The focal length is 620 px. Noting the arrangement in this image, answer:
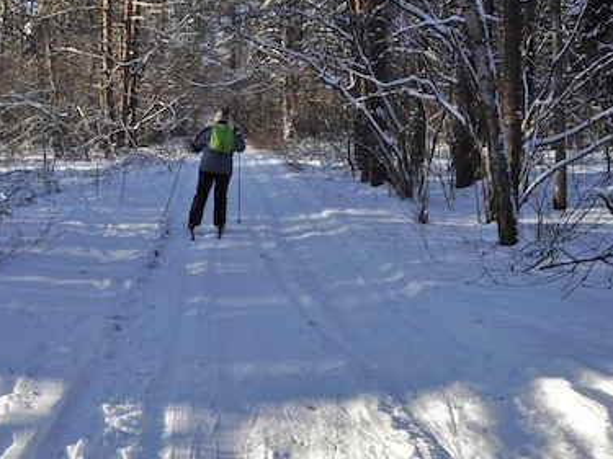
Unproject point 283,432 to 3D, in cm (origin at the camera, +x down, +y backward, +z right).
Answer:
(113, -351, -14)

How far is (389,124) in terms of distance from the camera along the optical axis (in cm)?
1051

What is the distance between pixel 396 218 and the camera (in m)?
9.42

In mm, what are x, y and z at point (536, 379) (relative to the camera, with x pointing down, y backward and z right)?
(888, -3913, 1355)

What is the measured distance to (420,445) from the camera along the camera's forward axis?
3.41 m

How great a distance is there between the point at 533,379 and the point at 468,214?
21.3 feet

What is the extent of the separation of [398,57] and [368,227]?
720 cm

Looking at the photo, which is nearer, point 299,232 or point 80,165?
point 299,232

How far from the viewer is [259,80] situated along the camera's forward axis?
89.5 ft

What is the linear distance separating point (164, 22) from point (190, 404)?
22447 mm

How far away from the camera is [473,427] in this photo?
3603mm

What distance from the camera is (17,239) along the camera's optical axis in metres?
7.19

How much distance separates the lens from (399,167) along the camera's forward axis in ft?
34.9

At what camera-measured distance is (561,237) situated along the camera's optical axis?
22.3 ft

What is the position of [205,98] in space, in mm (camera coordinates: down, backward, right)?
(-6357, -29335, -4930)

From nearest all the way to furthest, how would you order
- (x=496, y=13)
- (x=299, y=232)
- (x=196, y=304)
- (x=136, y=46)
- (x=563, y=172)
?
(x=196, y=304), (x=299, y=232), (x=563, y=172), (x=496, y=13), (x=136, y=46)

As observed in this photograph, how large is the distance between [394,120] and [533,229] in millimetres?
3021

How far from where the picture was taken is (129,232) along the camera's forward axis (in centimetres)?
849

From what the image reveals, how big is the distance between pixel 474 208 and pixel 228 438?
328 inches

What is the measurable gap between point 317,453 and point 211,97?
30889 millimetres

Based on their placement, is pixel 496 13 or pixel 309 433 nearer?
pixel 309 433

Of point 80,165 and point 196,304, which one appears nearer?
point 196,304

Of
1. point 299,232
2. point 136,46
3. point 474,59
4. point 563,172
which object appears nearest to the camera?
point 474,59
